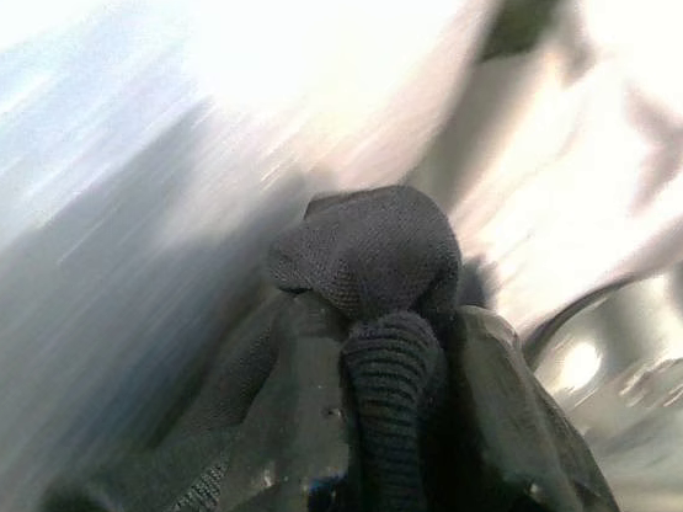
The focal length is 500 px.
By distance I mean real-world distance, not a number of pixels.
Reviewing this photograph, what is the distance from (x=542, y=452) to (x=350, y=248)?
0.043m

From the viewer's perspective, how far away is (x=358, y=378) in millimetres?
69

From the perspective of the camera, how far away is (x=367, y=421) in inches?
2.59

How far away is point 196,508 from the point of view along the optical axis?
79mm

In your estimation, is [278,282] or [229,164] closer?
[278,282]

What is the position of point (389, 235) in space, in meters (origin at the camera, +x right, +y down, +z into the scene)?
(0.008, -0.003, 0.086)

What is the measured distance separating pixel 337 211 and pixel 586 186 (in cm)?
30.9

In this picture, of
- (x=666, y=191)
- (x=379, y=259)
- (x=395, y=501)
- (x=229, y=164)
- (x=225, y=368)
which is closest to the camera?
(x=395, y=501)

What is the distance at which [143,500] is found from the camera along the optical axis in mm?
85

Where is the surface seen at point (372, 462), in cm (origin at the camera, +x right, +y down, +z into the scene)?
(0.4, 2.7, 6.4)

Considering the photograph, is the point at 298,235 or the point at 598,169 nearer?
the point at 298,235

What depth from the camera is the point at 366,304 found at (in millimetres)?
81

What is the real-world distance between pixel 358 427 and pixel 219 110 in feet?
0.317

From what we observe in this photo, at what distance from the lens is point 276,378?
72mm

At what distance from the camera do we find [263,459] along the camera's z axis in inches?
2.34

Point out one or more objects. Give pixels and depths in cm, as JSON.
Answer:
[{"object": "dark knitted garment", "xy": [368, 251], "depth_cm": 8.5}]

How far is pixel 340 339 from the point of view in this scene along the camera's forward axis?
78 mm

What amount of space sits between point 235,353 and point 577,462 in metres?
0.070
